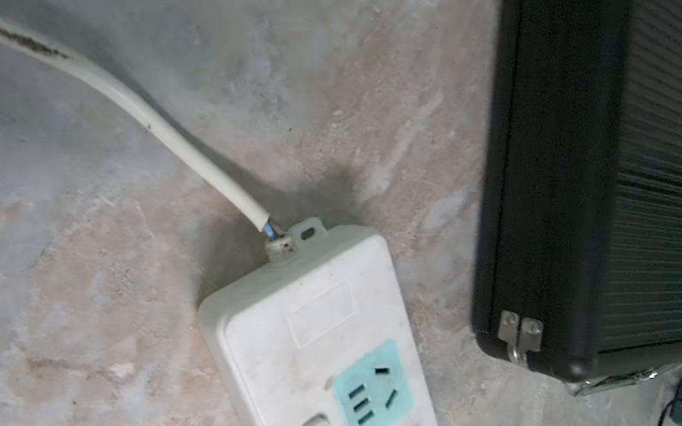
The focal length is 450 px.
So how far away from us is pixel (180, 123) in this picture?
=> roughly 6.9in
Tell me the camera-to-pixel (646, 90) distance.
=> roughly 9.1in
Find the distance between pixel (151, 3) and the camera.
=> roughly 6.7in
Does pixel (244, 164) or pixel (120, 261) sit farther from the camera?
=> pixel (244, 164)
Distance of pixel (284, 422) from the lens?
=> roughly 6.5in
